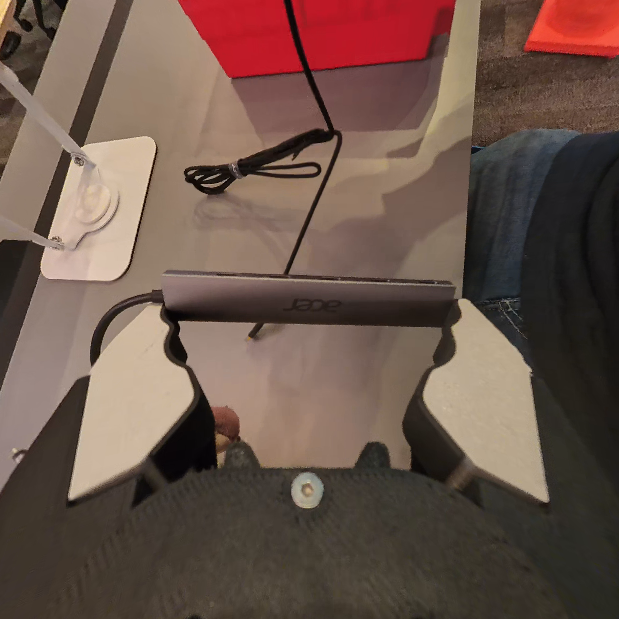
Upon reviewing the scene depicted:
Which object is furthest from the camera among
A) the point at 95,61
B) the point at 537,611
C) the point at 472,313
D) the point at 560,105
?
the point at 560,105

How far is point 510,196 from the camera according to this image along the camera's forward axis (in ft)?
0.940

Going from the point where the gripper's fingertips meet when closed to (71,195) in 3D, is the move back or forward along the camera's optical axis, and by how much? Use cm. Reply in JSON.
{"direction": "forward", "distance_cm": 26.2}

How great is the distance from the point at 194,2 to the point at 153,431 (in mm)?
434

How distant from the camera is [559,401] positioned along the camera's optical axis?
0.693ft

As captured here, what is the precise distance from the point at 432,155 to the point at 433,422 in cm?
30.4

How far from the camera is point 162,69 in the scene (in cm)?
41.7

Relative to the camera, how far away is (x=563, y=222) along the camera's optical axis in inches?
9.42

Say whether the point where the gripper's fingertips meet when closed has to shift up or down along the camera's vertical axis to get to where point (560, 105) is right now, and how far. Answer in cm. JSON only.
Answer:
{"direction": "up", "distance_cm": 71.8}

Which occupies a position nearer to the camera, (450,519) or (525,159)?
(450,519)

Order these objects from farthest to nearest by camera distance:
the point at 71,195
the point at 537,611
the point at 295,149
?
the point at 71,195 > the point at 295,149 > the point at 537,611

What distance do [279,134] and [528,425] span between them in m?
0.381

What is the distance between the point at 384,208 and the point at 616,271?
0.189m

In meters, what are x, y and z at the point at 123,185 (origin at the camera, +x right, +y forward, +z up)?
(-0.273, 0.381, 0.181)

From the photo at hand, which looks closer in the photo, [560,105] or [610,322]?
[610,322]

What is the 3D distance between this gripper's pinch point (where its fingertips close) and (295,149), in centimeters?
18.3

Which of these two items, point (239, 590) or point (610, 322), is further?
point (610, 322)

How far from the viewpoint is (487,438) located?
61mm

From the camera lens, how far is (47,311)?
0.374m

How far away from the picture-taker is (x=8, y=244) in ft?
1.404

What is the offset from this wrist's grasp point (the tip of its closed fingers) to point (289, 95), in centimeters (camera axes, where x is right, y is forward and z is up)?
(-2.7, 19.9, 27.1)

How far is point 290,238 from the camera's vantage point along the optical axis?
0.300 meters

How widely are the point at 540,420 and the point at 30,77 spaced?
126.64 inches

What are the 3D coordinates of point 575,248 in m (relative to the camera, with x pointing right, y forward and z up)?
(0.227, 0.221, 0.052)

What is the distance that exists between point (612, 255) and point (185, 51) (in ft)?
1.973

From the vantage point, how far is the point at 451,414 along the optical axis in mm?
66

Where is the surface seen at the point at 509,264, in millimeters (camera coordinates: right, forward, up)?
(206, 267, 46)
